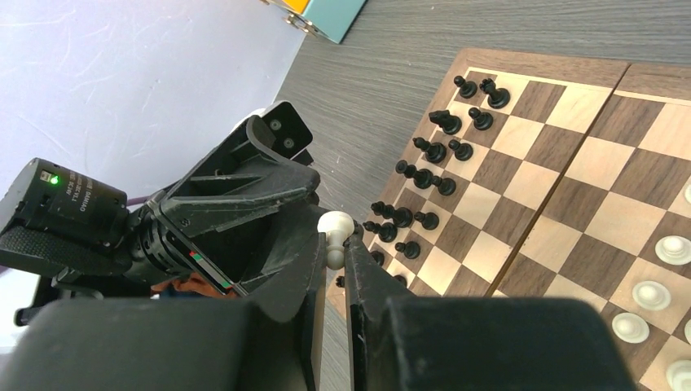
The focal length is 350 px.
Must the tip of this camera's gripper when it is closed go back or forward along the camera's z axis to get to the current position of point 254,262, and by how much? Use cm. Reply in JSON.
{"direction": "forward", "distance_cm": 5.8}

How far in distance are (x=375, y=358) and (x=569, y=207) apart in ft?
0.772

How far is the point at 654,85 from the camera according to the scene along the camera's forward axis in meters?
0.219

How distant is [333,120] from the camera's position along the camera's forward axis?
493 millimetres

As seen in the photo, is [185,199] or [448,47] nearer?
[185,199]

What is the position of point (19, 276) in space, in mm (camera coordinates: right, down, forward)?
(-237, 57, 257)

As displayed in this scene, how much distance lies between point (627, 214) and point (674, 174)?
3.1 cm

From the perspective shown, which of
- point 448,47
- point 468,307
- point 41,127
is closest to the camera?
point 468,307

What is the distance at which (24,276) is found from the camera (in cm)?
25.8

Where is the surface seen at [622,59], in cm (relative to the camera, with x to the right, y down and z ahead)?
(20.9, -10.4, 25.9)

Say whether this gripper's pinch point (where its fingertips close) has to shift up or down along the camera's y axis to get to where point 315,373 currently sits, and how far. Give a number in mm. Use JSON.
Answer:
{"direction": "down", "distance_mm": 30}

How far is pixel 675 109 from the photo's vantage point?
209mm

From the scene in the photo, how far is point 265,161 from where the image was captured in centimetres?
19.7

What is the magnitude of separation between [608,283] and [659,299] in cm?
2.4

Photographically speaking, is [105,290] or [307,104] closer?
[105,290]

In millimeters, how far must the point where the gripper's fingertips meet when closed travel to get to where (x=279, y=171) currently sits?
49

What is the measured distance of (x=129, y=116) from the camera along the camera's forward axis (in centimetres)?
58.8

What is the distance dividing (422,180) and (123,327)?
30.1 centimetres

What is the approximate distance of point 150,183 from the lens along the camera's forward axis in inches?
25.67

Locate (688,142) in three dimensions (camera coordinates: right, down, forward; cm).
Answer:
(20.0, -3.3, 20.1)

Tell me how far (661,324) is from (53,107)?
0.731 m

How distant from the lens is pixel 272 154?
190 millimetres

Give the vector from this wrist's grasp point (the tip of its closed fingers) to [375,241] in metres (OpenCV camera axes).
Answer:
(0.037, 0.023, 0.197)

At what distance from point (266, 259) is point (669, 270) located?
0.731ft

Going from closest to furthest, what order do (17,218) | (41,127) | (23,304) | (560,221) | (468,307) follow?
(468,307), (17,218), (560,221), (23,304), (41,127)

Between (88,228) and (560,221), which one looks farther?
(560,221)

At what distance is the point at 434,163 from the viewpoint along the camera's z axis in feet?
1.055
